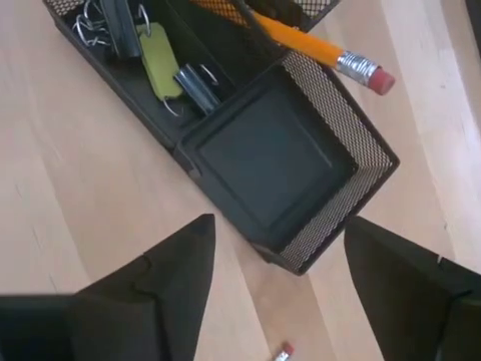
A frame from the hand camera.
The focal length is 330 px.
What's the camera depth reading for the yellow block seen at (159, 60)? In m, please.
0.207 meters

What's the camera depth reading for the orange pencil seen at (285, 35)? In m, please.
0.141 meters

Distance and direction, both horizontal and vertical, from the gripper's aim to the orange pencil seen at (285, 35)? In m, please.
0.003 meters to the right, 0.064 meters up

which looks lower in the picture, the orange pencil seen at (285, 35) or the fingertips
the fingertips

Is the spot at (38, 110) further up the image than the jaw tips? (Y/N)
Y

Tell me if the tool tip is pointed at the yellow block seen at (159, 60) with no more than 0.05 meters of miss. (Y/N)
N

